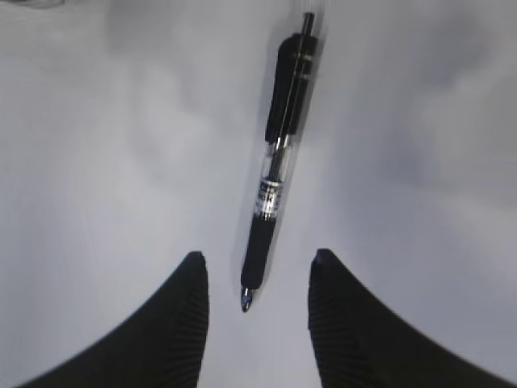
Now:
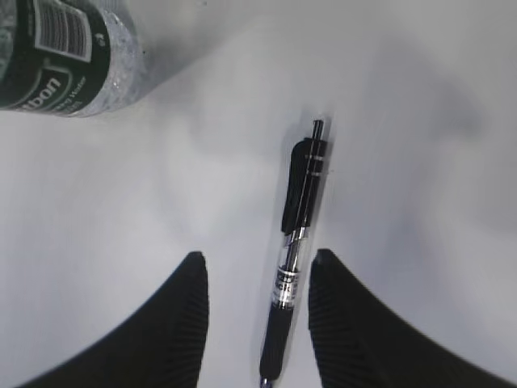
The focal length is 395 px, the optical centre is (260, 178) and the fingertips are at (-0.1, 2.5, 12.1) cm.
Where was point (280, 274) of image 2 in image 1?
[263, 184]
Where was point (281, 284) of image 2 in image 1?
[264, 195]
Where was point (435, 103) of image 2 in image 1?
out of view
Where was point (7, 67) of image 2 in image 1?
out of view
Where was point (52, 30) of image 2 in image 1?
out of view
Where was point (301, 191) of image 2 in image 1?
[287, 95]
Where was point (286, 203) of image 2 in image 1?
[271, 109]
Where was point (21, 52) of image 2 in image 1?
out of view
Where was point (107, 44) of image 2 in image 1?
out of view
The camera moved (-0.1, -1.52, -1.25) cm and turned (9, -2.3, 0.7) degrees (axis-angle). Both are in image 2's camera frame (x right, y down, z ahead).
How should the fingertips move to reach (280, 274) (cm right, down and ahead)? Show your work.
Same point in image 1: (263, 184)
Lens distortion: small
With the camera's turn undone = (263, 184) rotated by (-9, 2.3, -0.7) degrees = (280, 247)
Disparity in y = 247 − 274 = -27 px
Pixels from centre = 247 − 178 = 69 px
Depth = (focal length × move down − pixels from centre × move ahead) ÷ disparity = (395 × (-1.52) − 69 × (-1.25)) ÷ (-27) = (-600.4 − (-86.25)) ÷ (-27) = -514.15 ÷ (-27) = 19.0 cm
Right of the camera = (x − centre x) × depth ÷ focal length = (280 − 260) × 19.0 ÷ 395 = 1.0 cm
Down from the camera = (y − centre y) × depth ÷ focal length = (274 − 178) × 19.0 ÷ 395 = 4.6 cm
Offset = (right, down, depth) − fingertips = (1.0, 4.6, 19.0) − (-0.1, 2.5, 12.1) = (1.1, 2.1, 6.9) cm
Would the fingertips close on that exact spot? no
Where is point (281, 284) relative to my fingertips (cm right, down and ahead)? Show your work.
Same point in image 1: (264, 195)
Lens distortion: small
With the camera's turn undone = (264, 195) rotated by (-9, 2.3, -0.7) degrees = (281, 258)
Disparity in y = 258 − 284 = -26 px
Pixels from centre = 258 − 178 = 80 px
Depth = (focal length × move down − pixels from centre × move ahead) ÷ disparity = (395 × (-1.52) − 80 × (-1.25)) ÷ (-26) = (-600.4 − (-100)) ÷ (-26) = -500.4 ÷ (-26) = 19.2 cm
Right of the camera = (x − centre x) × depth ÷ focal length = (281 − 260) × 19.2 ÷ 395 = 1.0 cm
Down from the camera = (y − centre y) × depth ÷ focal length = (284 − 178) × 19.2 ÷ 395 = 5.2 cm
Offset = (right, down, depth) − fingertips = (1.0, 5.2, 19.2) − (-0.1, 2.5, 12.1) = (1.1, 2.7, 7.1) cm
Would the fingertips close on that exact spot? no
